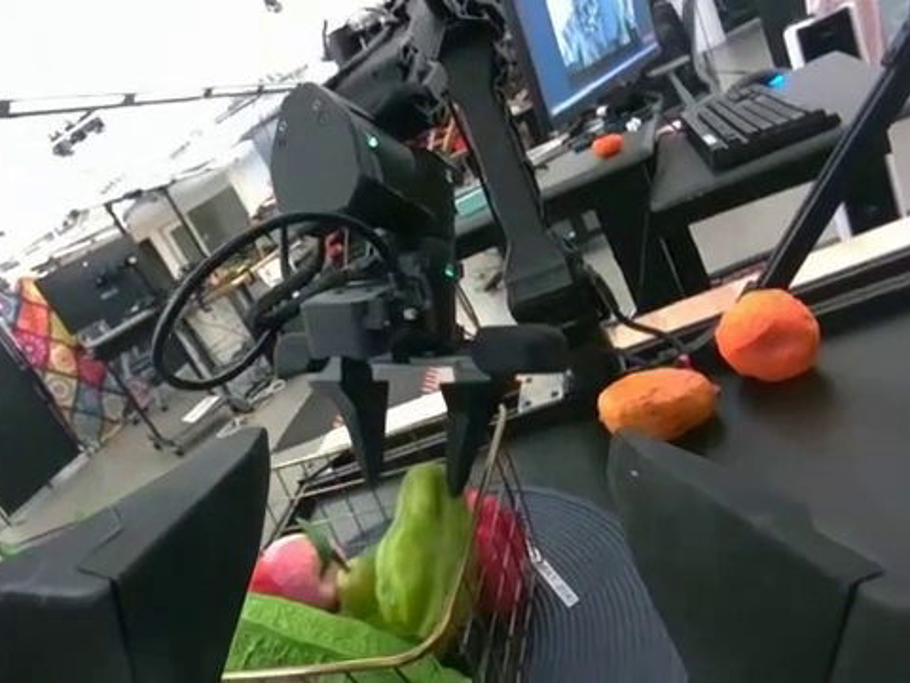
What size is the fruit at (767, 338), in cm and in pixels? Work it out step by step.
True size: about 7.3 cm
Edge pixels: (767, 291), (767, 380)
Size in the image = 380 - 291 = 89 px
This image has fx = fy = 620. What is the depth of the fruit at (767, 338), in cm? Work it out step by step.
Depth = focal length * true size / size in the image = 620 * 7.3 / 89 = 50.9 cm
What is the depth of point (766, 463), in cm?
43.4
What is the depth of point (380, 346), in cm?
33.1
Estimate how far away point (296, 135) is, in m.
0.319
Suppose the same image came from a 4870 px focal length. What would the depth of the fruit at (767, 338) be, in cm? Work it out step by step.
Depth = focal length * true size / size in the image = 4870 * 7.3 / 89 = 399.4 cm
